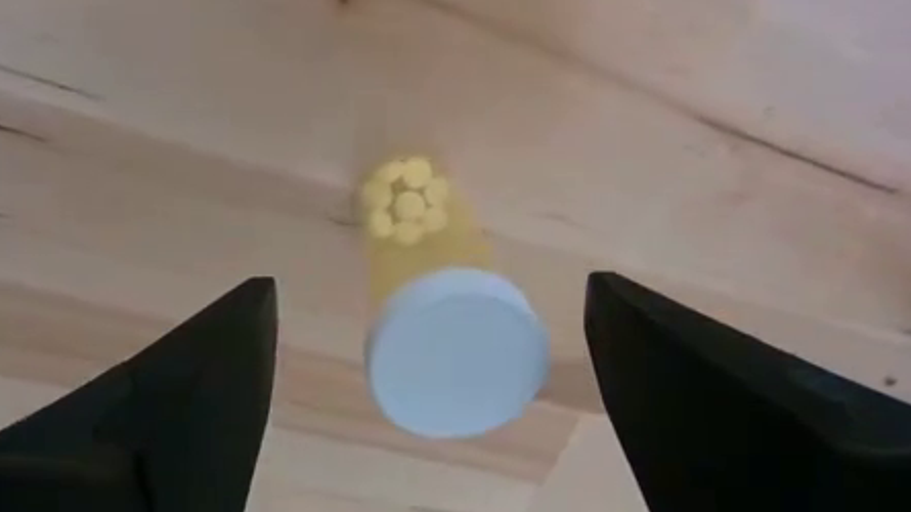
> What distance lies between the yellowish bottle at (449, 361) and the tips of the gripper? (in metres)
Around 0.017m
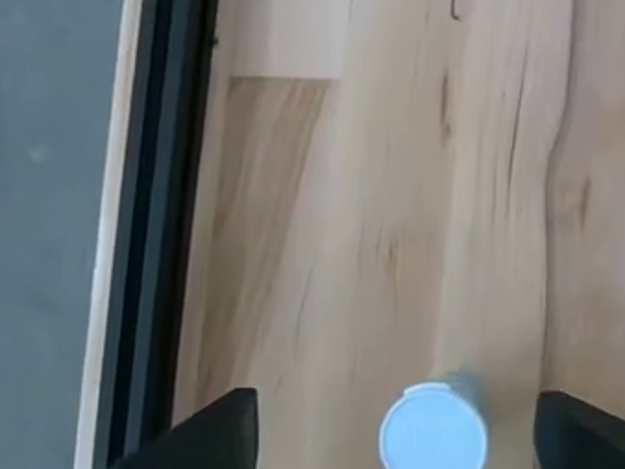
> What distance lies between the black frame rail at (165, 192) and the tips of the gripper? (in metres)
Around 0.135m
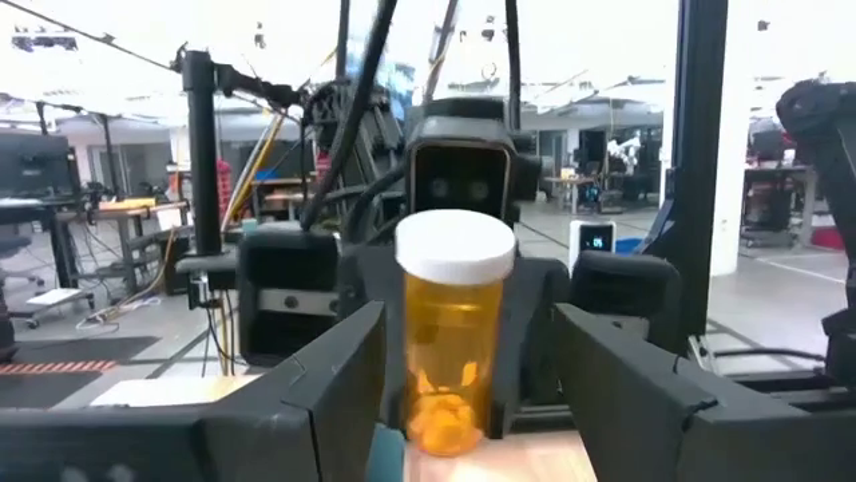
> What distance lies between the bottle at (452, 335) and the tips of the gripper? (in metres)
Around 0.006m
